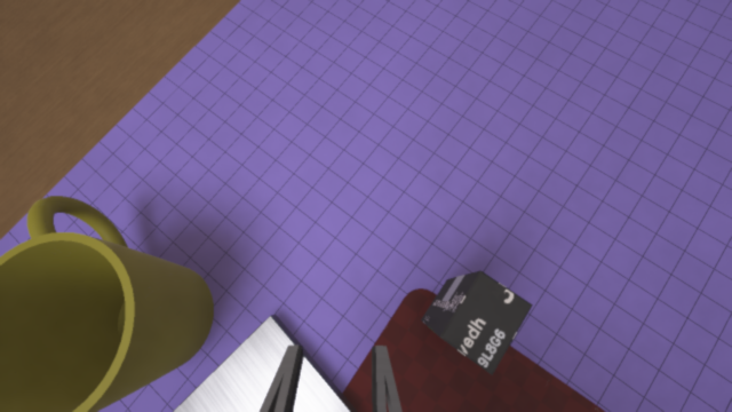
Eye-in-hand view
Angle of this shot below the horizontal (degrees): 74 degrees
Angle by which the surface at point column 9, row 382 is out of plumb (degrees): 5 degrees
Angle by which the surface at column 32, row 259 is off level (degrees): 86 degrees
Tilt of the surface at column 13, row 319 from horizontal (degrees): 85 degrees
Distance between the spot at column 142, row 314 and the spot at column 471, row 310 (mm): 140 millimeters
